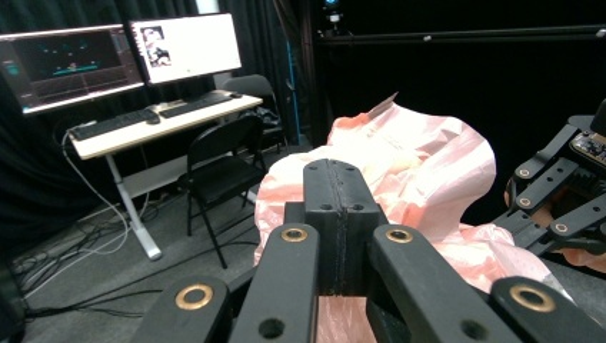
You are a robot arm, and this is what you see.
By what amount is pixel (365, 102) deeper than pixel (339, 280)?
[A] 157.0cm
[B] 86.2cm
[C] 47.3cm
[D] 26.0cm
-> A
By what amount is pixel (322, 36) deeper than pixel (330, 273)?
[A] 152.0cm
[B] 816.1cm
[C] 466.1cm
[D] 266.2cm
-> A
By what amount is pixel (55, 237) deeper than pixel (569, 170)?
[A] 43.9cm
[B] 88.9cm
[C] 179.7cm
[D] 363.3cm
-> C
Distance from pixel (365, 102) to pixel (322, 36)?
[A] 83.5cm
[B] 40.8cm
[C] 119.5cm
[D] 58.3cm
-> B
Find the distance between pixel (496, 37) and the camera.
[A] 229.4cm
[B] 105.9cm
-> B
Next, the distance between pixel (330, 273) and pixel (339, 280). Answer in centimetres.
-> 0.3cm
how far is pixel (569, 170) from pixel (496, 37) in real life
[A] 110.3cm
[B] 238.9cm
[C] 1120.6cm
[D] 517.5cm
-> A
